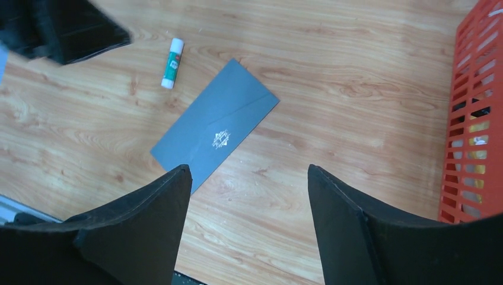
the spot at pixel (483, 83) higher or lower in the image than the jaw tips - higher
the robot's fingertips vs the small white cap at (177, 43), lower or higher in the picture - lower
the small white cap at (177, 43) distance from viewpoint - 43.5 centimeters
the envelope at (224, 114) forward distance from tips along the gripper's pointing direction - 22.3 centimeters
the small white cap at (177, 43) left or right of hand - left
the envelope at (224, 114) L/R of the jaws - left
